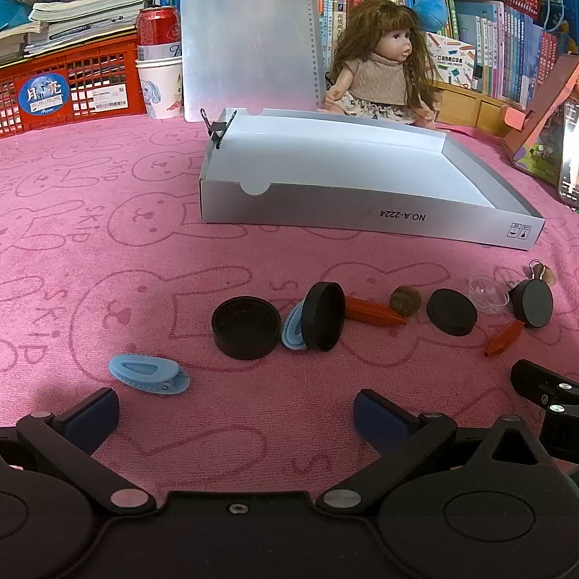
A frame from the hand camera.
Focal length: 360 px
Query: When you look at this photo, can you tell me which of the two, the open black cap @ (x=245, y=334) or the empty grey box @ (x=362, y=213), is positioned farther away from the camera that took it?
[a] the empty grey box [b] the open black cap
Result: [a] the empty grey box
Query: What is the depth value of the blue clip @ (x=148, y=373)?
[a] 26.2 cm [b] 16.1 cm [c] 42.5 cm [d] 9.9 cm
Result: [b] 16.1 cm
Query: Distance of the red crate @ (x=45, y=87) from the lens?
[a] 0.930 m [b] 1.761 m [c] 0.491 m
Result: [c] 0.491 m
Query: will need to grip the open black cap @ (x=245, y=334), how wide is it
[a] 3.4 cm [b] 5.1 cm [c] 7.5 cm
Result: [a] 3.4 cm
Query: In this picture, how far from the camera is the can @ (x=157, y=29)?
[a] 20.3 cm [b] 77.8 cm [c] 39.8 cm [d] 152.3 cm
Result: [c] 39.8 cm
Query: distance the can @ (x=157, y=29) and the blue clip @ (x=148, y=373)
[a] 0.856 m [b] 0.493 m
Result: [b] 0.493 m
